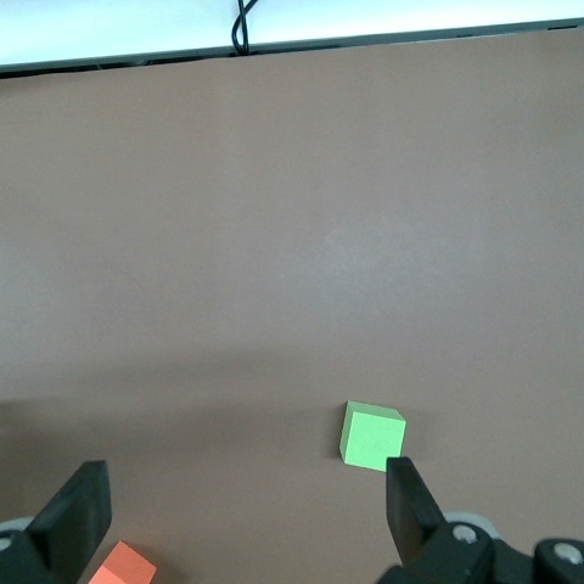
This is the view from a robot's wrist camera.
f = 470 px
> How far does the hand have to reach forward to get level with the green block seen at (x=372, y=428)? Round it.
35 centimeters
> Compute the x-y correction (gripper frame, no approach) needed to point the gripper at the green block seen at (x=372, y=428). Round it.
right 12 centimeters and down 13 centimeters
